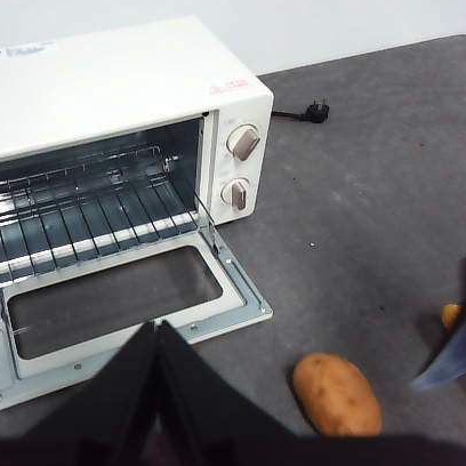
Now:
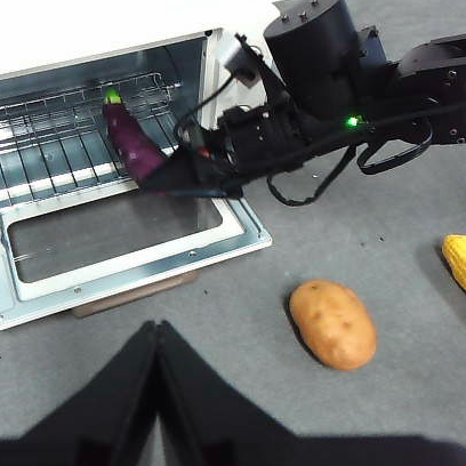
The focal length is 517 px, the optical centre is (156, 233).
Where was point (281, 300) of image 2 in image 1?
[284, 374]
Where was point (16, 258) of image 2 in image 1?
[16, 333]
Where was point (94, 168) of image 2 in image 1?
[94, 239]
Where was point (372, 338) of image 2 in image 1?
[377, 415]
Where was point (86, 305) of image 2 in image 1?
[86, 381]
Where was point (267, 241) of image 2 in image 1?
[268, 313]
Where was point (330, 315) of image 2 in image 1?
[334, 391]
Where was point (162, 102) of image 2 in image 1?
[161, 173]
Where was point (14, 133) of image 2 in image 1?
[16, 205]
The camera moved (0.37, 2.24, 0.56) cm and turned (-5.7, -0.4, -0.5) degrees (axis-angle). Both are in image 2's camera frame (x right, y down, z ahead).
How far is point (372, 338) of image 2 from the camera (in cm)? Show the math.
Same point in image 1: (377, 415)
Lens distortion: small
With the camera's turn undone = (377, 415) rotated by (5.7, 0.4, 0.5) degrees = (373, 361)
Parallax in y = 361 − 338 = 23 px
Pixels from centre = 361 − 233 = 128 px
Depth = (focal length × move down − pixels from centre × move ahead) / parallax = (517 × 2.24 − 128 × 0.56) / 23 = (1158.08 − 71.68) / 23 = 1086.4 / 23 = 47.2 cm
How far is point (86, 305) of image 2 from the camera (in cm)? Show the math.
Same point in image 1: (86, 381)
Lens distortion: small
With the camera's turn undone = (86, 381) rotated by (5.7, 0.4, 0.5) degrees = (90, 326)
Parallax in y = 326 − 305 = 21 px
Pixels from centre = 326 − 233 = 93 px
Depth = (focal length × move down − pixels from centre × move ahead) / parallax = (517 × 2.24 − 93 × 0.56) / 21 = (1158.08 − 52.08) / 21 = 1106 / 21 = 52.7 cm
